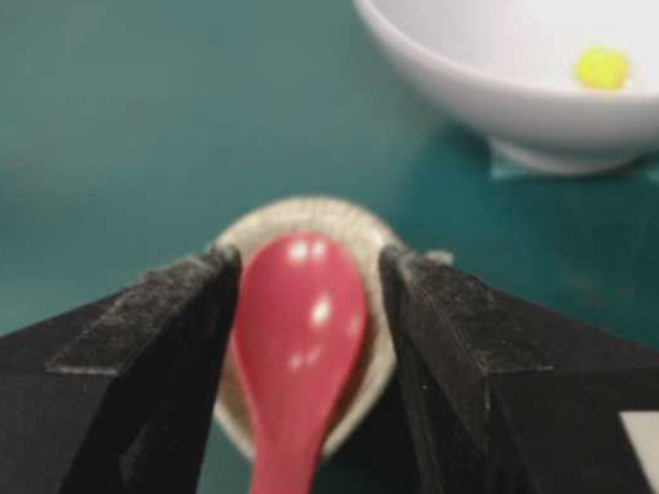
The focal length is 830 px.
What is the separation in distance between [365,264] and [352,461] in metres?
0.057

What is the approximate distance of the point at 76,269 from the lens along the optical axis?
27.7 centimetres

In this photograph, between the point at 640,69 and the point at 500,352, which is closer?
the point at 500,352

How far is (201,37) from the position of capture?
0.372m

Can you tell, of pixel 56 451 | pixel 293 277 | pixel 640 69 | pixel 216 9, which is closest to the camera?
pixel 56 451

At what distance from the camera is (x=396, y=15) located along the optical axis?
11.45 inches

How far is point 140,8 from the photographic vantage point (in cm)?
39.5

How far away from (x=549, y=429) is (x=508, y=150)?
0.218 metres

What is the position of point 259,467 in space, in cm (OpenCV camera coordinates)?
(-1.7, 5.3, 19.9)

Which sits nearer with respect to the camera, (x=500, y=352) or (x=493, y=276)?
(x=500, y=352)

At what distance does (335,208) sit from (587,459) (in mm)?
178

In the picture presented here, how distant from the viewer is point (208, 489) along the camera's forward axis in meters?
0.218

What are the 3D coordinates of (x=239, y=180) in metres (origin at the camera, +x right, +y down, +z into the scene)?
(-0.033, -0.024, 0.301)

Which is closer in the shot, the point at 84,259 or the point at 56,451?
the point at 56,451

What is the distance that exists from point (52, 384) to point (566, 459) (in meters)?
0.051

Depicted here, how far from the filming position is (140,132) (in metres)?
0.327

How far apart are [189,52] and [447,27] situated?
118 millimetres

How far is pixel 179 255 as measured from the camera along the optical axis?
276mm

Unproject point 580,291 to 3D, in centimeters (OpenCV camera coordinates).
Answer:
(7.7, 1.4, 25.2)

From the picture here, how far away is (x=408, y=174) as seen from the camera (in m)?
0.295

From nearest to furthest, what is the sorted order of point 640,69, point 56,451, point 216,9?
1. point 56,451
2. point 640,69
3. point 216,9

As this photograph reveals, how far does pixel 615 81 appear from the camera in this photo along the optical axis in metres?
0.291

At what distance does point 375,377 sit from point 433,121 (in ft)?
0.433
